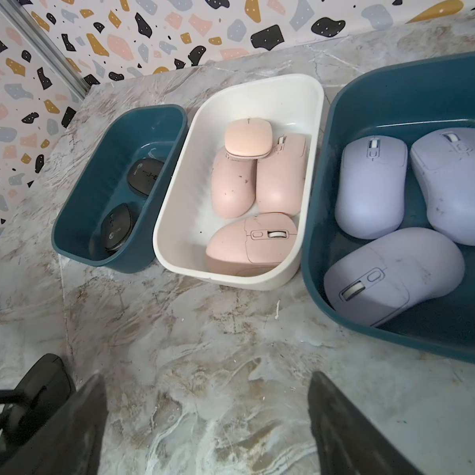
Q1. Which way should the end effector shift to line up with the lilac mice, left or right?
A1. right

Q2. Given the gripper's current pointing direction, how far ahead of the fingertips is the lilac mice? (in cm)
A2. 18.2

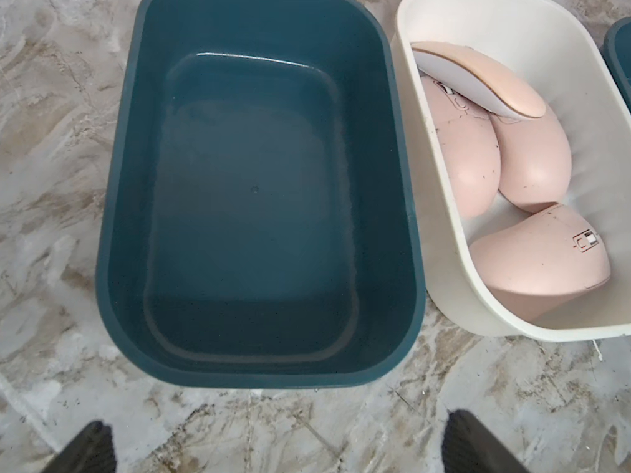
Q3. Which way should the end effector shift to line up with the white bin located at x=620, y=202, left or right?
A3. right

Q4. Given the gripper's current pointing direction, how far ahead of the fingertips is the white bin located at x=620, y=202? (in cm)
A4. 19.6

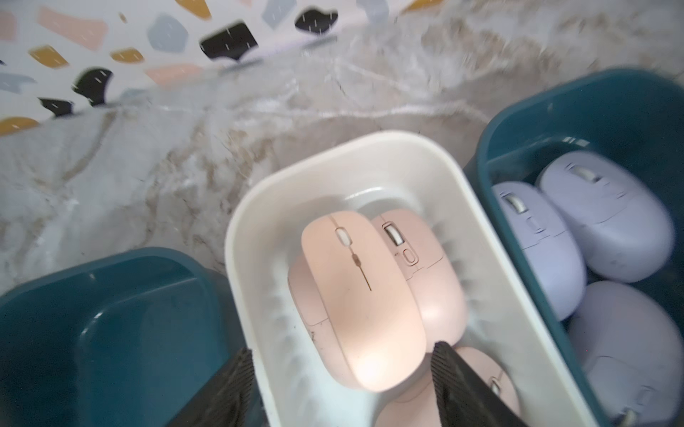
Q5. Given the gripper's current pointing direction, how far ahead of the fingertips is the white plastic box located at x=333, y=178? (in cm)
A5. 10.3

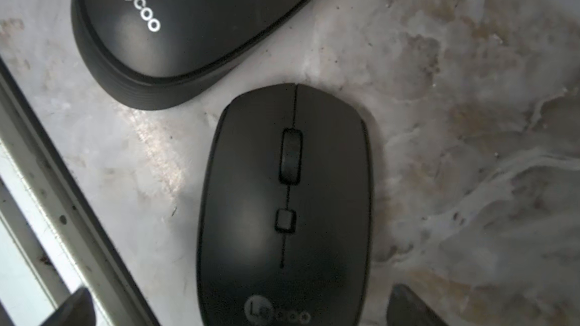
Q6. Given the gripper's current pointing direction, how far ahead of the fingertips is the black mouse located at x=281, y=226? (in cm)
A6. 1.9

